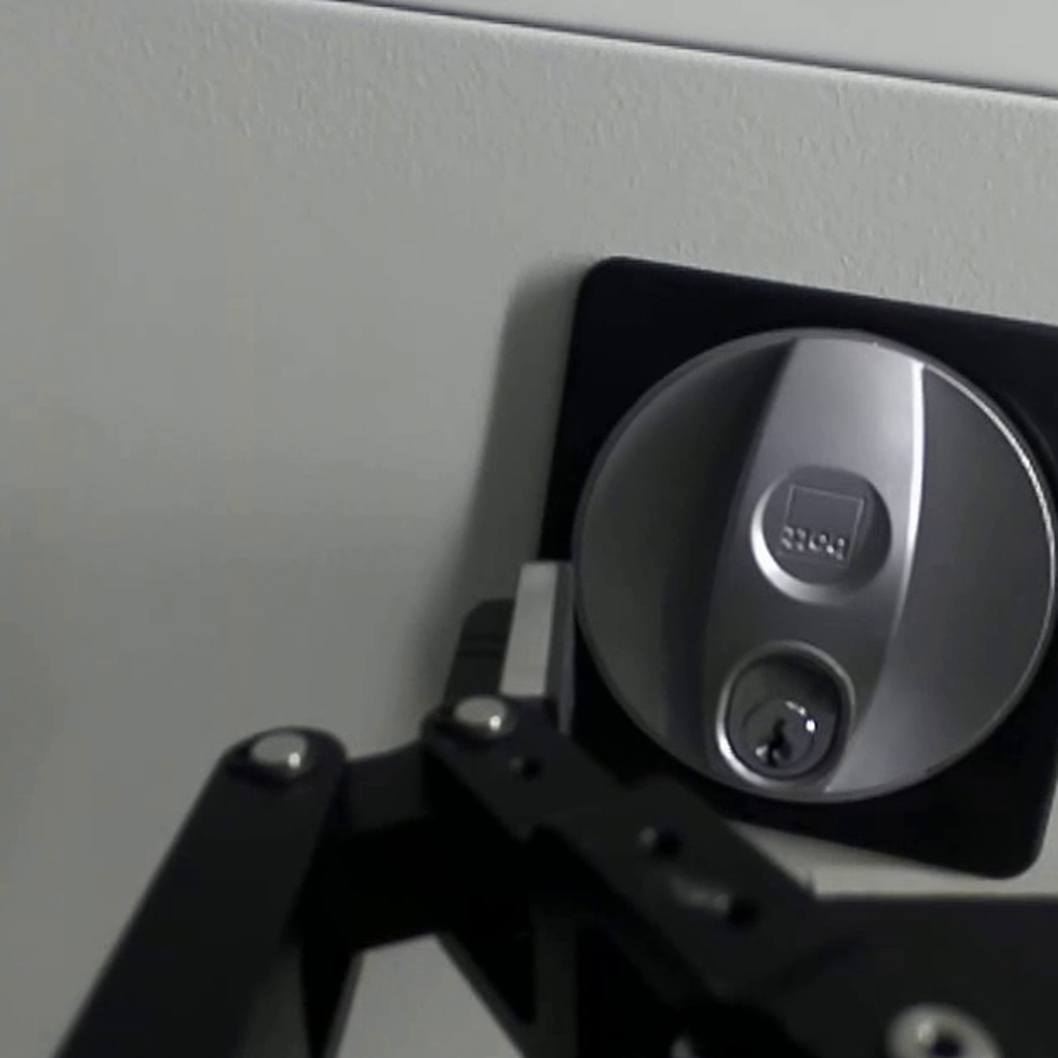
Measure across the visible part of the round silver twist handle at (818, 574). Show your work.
Real size ≈ 7.2 cm
Edges: (818, 330), (818, 801)
Apparent size = 801 - 330 = 471 px
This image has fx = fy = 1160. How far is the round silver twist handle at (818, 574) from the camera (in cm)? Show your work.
Depth = focal length * real size / apparent size = 1160 * 7.2 / 471 = 17.7 cm
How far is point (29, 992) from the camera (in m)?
0.22
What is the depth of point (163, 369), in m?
0.20
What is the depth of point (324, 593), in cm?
19.8
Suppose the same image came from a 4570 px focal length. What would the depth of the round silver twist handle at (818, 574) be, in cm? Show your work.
Depth = focal length * real size / apparent size = 4570 * 7.2 / 471 = 69.9 cm
